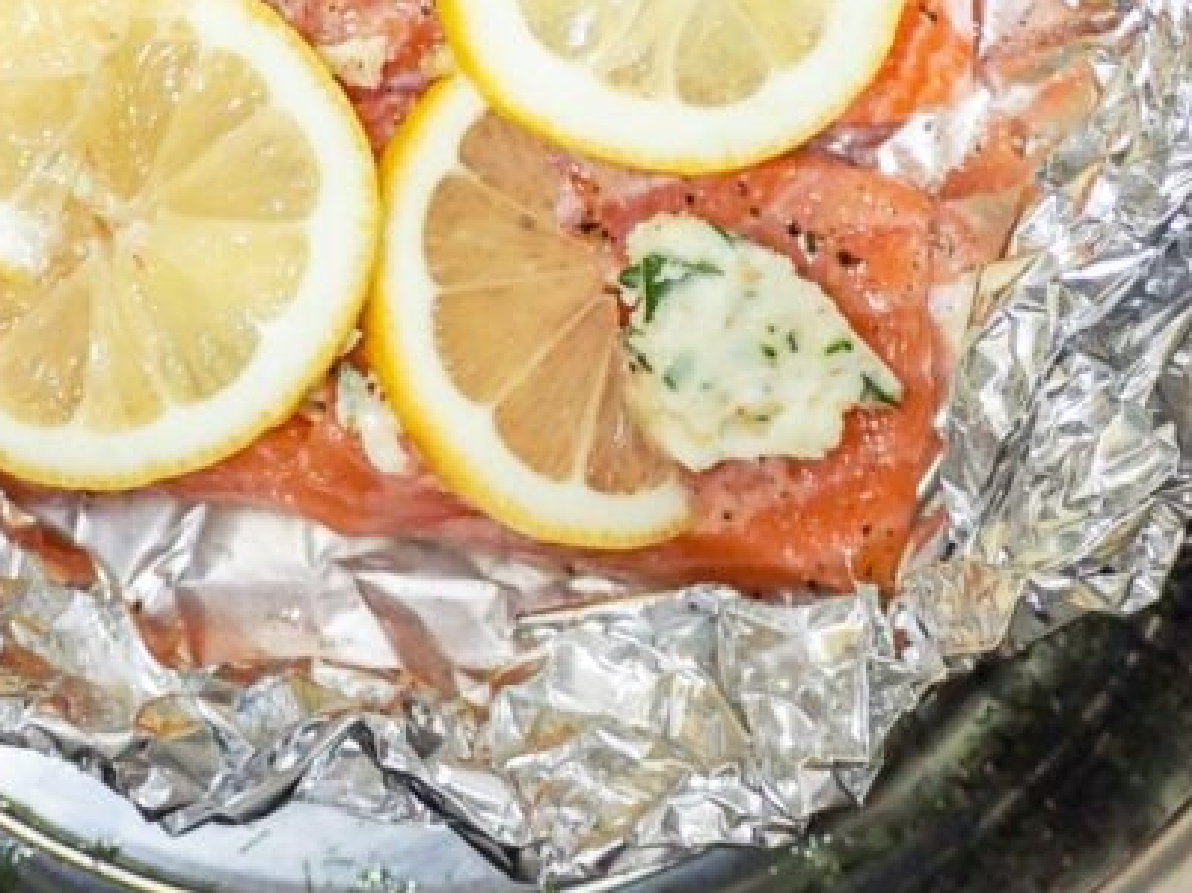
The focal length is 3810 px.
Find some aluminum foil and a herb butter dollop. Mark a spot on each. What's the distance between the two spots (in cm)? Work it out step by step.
Aluminum foil: at (292, 594), depth ≈ 40.6 cm
Herb butter dollop: at (736, 348), depth ≈ 39.6 cm
Difference in the image plane ≈ 5.4 cm
Depth difference = 40.6 - 39.6 = 1.0 cm
Total distance = √(difference in the image plane² + depth difference²) = √(5.4² + 1.0²) = 5.5 cm
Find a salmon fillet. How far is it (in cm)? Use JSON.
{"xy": [381, 7], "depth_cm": 39.9}
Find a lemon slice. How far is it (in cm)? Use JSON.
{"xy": [149, 259], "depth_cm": 38.8}
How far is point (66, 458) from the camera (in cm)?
38.8
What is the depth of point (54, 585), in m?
0.397
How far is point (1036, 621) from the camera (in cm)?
39.7
